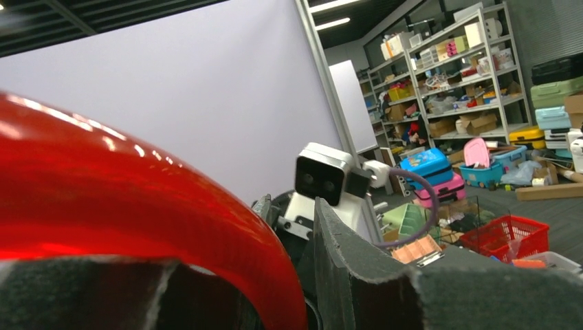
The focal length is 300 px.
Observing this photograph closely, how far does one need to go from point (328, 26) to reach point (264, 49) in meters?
4.40

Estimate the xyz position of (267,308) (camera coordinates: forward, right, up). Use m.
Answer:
(0.071, -0.007, -0.034)

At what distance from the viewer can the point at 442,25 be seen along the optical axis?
4.20 metres

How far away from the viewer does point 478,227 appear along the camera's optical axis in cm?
216.4

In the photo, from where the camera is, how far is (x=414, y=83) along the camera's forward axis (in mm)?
4604

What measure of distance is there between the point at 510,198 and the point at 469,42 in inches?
81.08

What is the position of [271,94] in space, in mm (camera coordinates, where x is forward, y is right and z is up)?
(788, -66, 194)

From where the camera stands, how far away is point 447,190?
2.67m

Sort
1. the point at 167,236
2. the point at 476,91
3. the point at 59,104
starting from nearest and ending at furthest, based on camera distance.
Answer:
the point at 167,236, the point at 59,104, the point at 476,91

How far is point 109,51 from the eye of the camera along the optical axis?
703 mm

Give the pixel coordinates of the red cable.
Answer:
[137,207]

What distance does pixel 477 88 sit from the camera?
13.149ft

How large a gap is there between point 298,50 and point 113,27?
274.2 centimetres

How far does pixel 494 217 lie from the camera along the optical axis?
2.31 metres

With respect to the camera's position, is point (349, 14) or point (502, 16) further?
point (349, 14)

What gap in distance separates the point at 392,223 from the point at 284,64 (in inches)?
74.83

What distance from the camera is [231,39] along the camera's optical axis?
29.87 inches

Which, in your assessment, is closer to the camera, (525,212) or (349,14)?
(525,212)
